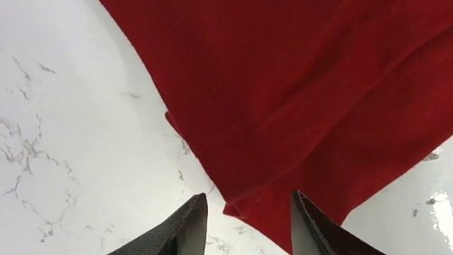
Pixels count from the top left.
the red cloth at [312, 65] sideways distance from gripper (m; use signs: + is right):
0.03
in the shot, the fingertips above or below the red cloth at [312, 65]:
below
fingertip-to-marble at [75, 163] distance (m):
0.12
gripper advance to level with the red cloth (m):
0.05
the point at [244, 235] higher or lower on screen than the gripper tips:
lower
